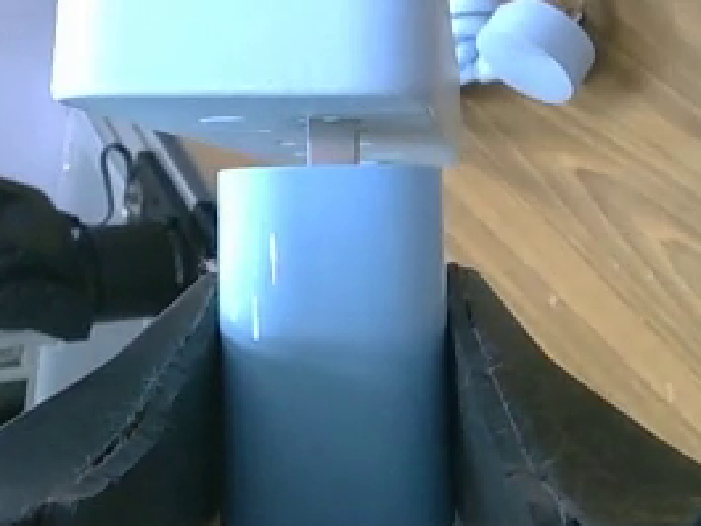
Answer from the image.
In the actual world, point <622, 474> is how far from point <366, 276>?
0.045 meters.
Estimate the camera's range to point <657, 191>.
0.326 meters.
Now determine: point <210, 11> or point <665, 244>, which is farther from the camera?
Point <665, 244>.
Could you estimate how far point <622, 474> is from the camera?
0.078 meters.
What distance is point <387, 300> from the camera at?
0.117 meters.
